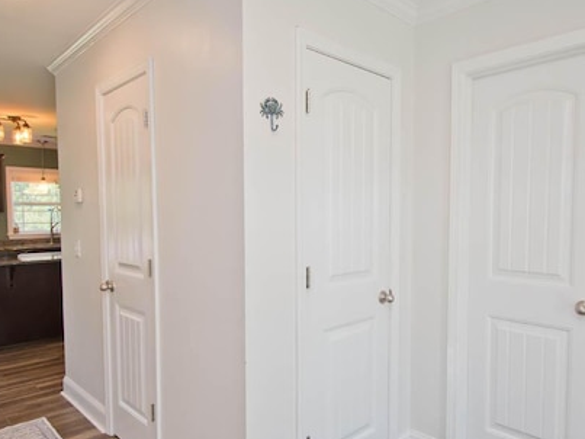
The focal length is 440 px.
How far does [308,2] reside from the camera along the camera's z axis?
6.22ft

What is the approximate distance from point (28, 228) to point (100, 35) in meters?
5.31

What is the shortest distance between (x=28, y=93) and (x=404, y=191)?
3.70 m

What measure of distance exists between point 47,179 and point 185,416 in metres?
6.26

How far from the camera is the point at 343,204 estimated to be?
6.79 feet

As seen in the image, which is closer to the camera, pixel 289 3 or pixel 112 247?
pixel 289 3

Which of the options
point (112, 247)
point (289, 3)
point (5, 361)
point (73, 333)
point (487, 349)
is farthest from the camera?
point (5, 361)

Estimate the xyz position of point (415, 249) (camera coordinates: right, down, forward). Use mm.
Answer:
(687, 166, 2378)

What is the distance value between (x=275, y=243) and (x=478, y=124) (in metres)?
1.22

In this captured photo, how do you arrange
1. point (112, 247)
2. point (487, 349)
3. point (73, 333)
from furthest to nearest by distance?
point (73, 333) → point (112, 247) → point (487, 349)

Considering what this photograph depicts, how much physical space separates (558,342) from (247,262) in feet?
4.83

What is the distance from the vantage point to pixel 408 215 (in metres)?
2.38

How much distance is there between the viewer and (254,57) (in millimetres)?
1719

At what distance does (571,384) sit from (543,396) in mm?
149

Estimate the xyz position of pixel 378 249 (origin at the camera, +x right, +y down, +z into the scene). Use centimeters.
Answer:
(45, 16, 224)

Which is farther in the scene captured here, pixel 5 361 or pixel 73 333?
pixel 5 361

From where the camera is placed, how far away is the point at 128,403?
258 centimetres

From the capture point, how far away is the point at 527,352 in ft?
6.61

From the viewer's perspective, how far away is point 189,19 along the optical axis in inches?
78.3

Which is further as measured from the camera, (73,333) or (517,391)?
(73,333)

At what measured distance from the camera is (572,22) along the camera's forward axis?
6.00 ft

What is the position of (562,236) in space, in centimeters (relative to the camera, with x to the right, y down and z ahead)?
(123, 8, 190)

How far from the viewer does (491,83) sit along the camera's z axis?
2.13 metres
